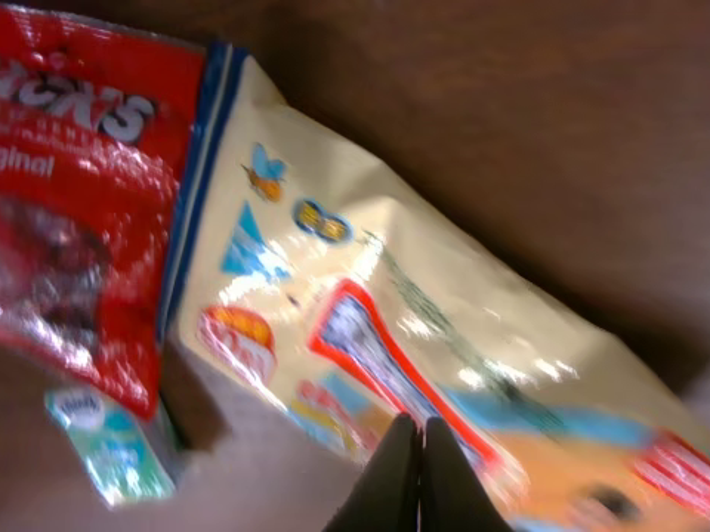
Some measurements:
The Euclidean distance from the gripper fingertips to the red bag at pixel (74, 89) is 184 millimeters.
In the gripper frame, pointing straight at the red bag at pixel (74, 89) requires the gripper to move up.
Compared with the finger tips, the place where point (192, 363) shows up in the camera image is higher.
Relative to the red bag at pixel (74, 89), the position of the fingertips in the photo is lower.
